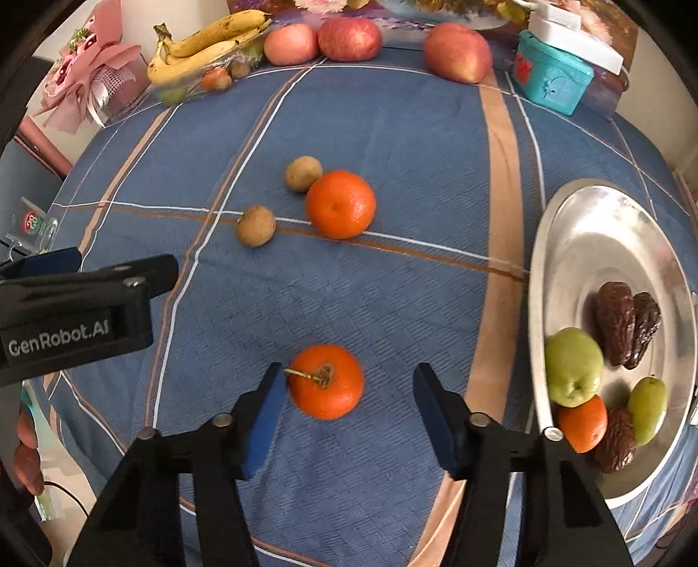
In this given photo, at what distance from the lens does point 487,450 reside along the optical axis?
0.195 feet

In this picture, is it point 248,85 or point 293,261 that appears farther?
point 248,85

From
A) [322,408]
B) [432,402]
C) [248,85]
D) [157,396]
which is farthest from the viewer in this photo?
[248,85]

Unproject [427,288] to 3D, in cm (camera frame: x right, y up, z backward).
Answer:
(4.4, 0.6, -14.3)

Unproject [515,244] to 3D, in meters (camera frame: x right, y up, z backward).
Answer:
(0.106, 0.035, -0.142)

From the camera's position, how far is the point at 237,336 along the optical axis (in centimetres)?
14.8

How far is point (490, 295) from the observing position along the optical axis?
0.137 meters

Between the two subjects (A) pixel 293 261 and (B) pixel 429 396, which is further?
(A) pixel 293 261

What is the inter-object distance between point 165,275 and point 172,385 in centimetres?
8.6

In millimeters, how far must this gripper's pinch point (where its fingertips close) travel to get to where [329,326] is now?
29

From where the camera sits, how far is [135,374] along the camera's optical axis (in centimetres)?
14.9

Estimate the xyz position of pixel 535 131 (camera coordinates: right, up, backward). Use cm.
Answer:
(17.0, 15.2, -16.1)

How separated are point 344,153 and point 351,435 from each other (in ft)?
0.602

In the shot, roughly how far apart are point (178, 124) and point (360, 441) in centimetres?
38.6

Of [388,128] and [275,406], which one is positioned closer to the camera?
[275,406]

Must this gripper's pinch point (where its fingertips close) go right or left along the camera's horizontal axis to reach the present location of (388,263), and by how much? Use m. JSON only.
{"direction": "right", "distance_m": 0.022}

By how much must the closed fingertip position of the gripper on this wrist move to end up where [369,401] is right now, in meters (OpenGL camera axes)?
(0.010, -0.016, -0.001)

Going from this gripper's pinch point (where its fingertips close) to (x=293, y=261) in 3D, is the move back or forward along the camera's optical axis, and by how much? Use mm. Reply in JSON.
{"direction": "forward", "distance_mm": 28}

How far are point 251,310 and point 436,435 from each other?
120 millimetres

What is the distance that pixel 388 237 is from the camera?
15.4 cm

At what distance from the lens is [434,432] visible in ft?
0.275

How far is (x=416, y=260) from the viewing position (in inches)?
5.83

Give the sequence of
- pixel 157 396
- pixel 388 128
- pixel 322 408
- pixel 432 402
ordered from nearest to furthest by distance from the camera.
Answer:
1. pixel 432 402
2. pixel 322 408
3. pixel 157 396
4. pixel 388 128

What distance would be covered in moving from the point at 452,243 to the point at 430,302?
0.131ft

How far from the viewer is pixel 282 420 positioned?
5.22 inches

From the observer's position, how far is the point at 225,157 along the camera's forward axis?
19.4 cm

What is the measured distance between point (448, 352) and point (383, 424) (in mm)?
50
